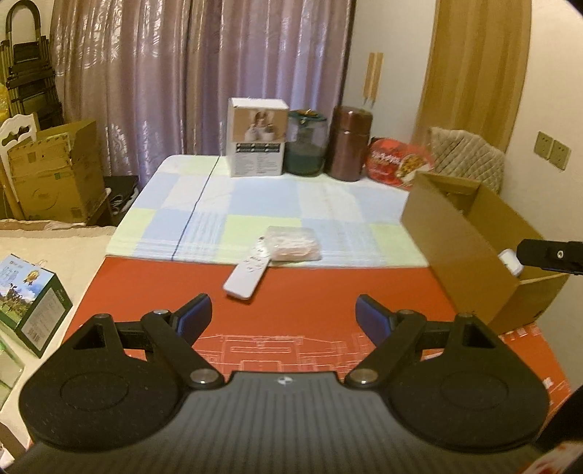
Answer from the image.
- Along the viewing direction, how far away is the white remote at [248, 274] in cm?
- 39 cm
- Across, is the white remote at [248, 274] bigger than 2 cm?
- Yes
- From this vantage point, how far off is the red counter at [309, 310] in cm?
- 37 cm
